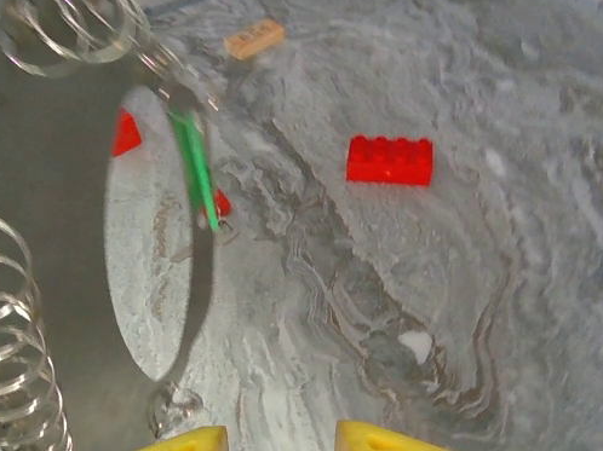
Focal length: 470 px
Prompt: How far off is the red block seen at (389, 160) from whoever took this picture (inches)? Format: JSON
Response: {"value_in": 13.9}

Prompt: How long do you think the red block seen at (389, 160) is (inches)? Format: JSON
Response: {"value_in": 2.5}

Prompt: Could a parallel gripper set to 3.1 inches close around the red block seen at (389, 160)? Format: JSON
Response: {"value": true}

